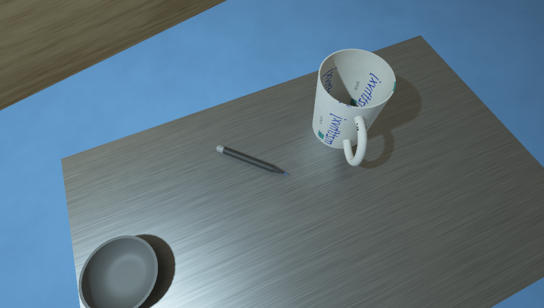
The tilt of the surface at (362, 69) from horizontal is 87°.
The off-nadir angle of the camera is 27°.
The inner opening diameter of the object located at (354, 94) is 82 mm.
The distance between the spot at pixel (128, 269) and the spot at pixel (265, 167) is 195 mm.
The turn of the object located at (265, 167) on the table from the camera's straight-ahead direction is 68°.
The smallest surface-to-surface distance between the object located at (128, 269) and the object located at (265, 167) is 138 mm.
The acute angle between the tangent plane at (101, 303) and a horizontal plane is 52°.
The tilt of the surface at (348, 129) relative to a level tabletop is 87°.
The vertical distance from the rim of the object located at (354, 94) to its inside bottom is 98 mm.
